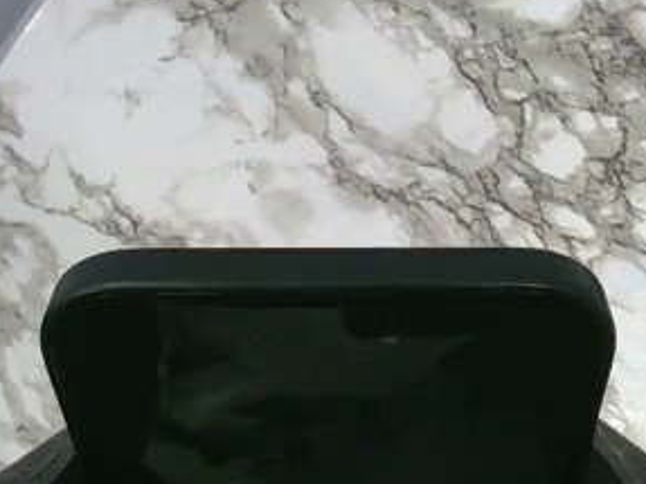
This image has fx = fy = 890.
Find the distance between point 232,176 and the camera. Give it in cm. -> 44 centimetres
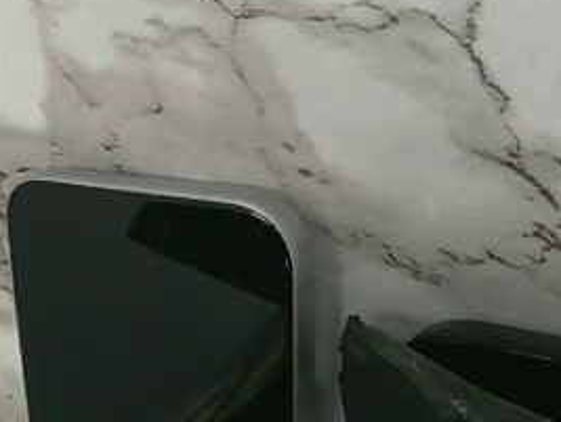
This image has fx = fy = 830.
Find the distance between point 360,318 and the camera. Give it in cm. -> 15 centimetres
